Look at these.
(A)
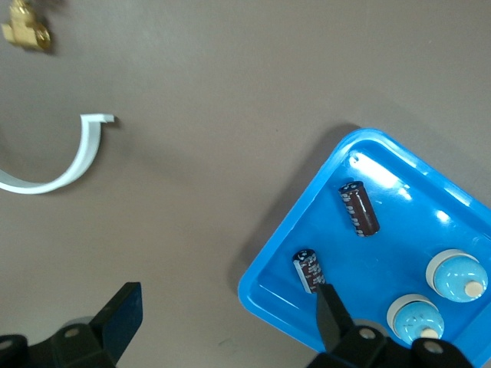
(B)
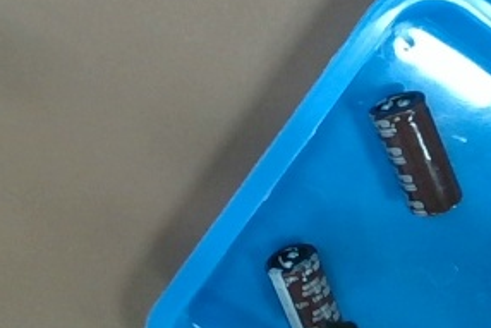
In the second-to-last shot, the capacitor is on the right.
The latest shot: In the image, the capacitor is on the right.
